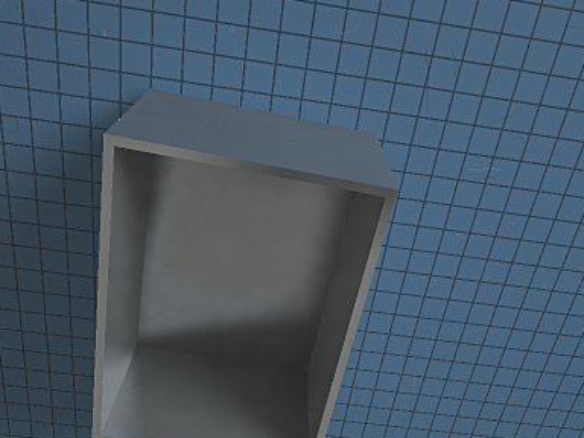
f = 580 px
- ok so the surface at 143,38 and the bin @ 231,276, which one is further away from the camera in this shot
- The bin @ 231,276.
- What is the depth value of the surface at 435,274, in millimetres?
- 236 millimetres from the camera.
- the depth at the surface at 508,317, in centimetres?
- Maybe 24.4 centimetres.
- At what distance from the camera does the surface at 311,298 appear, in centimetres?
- The depth is 23.8 centimetres.
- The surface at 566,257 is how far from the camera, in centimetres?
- About 23.2 centimetres from the camera.
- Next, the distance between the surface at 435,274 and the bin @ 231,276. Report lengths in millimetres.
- I'd say 83 millimetres.
